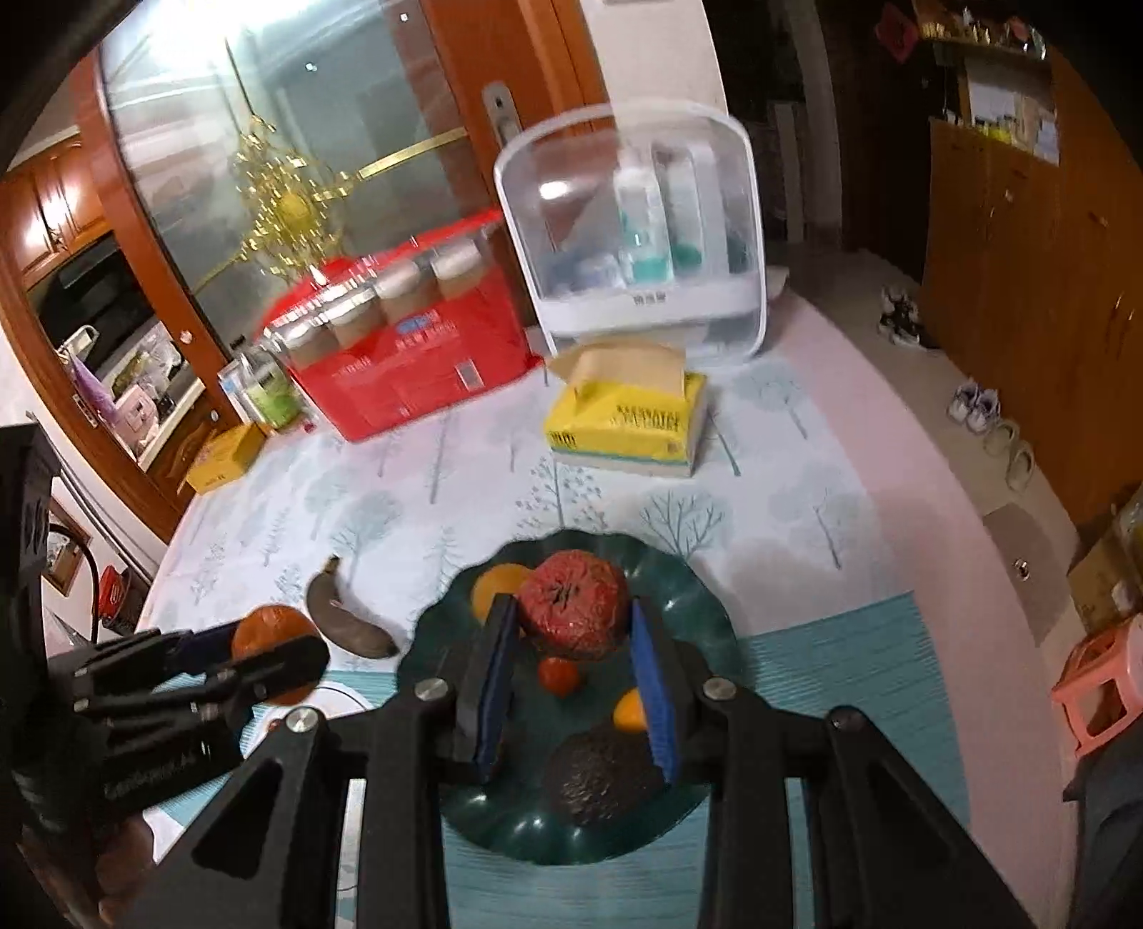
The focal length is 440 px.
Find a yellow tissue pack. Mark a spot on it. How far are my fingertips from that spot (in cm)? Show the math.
Where the fingertips would meet: at (577, 612), depth ≈ 12.9 cm
Yellow tissue pack: at (629, 408), depth ≈ 35.8 cm
Forward = object depth - fingertip depth = 35.8 - 12.9 = 22.9 cm
Right of the fingertips ≈ 4.5 cm
Down from the fingertips ≈ -10.6 cm
Total distance = √(forward² + right² + down²) = √(22.9² + 4.5² + (-10.6)²) = 25.6 cm
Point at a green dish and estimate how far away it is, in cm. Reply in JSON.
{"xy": [506, 817], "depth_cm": 21.2}
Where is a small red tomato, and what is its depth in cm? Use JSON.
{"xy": [561, 679], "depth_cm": 25.2}
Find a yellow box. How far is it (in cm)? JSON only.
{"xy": [228, 456], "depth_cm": 57.1}
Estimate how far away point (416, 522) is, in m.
0.415
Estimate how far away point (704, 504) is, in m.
0.346
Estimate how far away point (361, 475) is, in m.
0.492
